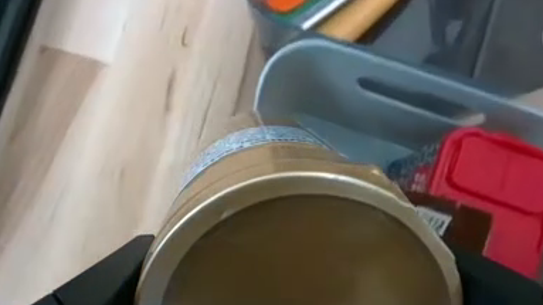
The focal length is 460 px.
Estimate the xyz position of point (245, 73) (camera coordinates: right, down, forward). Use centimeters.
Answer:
(-1.6, -4.6, 27.1)

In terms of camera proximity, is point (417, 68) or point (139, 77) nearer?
point (417, 68)

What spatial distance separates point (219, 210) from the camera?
7.6 centimetres

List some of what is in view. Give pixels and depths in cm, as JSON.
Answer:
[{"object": "gold lid", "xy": [299, 287], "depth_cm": 8.1}, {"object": "red box", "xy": [498, 189], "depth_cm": 17.9}]

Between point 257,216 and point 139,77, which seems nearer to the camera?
point 257,216

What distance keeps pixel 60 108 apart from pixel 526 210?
23.8 centimetres

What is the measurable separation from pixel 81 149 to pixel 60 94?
3.6 cm

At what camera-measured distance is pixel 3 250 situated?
0.242 meters

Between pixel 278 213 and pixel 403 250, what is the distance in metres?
0.023

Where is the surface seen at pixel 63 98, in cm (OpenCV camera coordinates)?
(-12.2, -3.1, 26.1)

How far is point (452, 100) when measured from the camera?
199mm

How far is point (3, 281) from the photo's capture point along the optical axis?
0.238 metres

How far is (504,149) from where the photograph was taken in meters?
0.183

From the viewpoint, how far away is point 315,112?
0.258 meters

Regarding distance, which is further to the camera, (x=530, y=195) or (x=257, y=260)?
(x=530, y=195)

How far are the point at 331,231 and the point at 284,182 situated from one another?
13mm

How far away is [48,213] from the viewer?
24.7 cm

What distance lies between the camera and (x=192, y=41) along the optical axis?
27.3 centimetres
